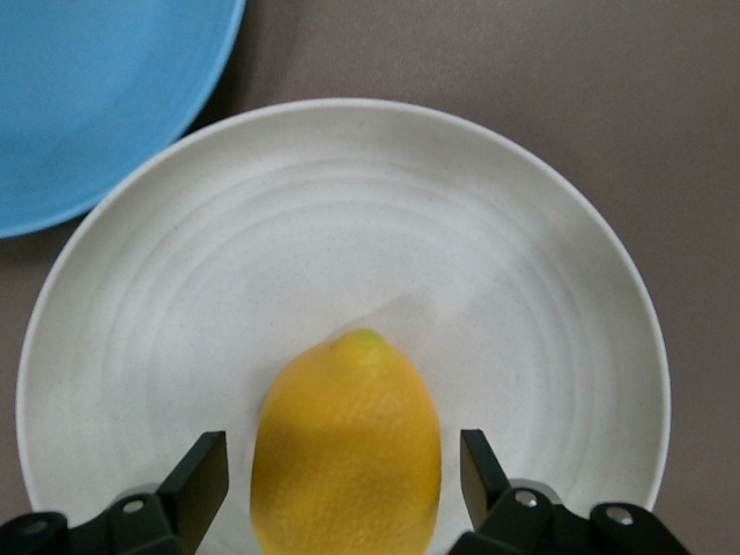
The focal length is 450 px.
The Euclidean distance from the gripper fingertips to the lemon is 1.4 inches.
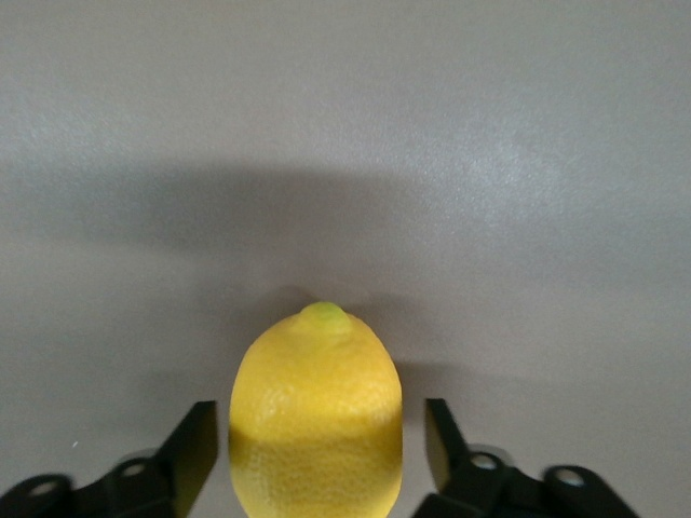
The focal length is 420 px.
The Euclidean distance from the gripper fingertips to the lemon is 1.8 inches.
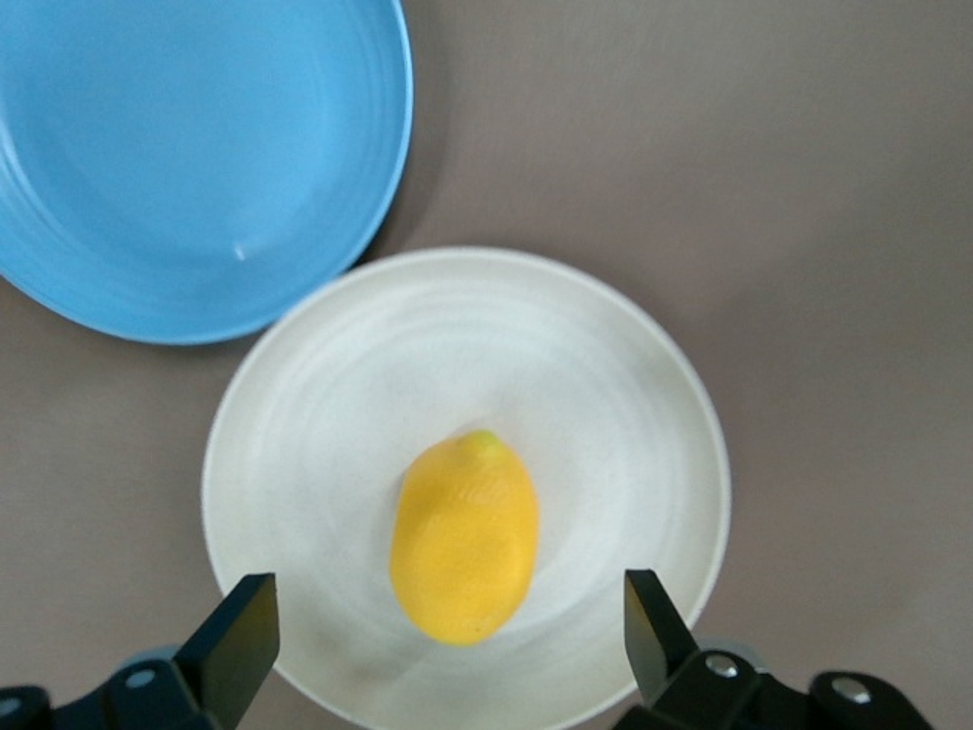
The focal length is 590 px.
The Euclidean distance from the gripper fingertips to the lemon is 2.1 inches.
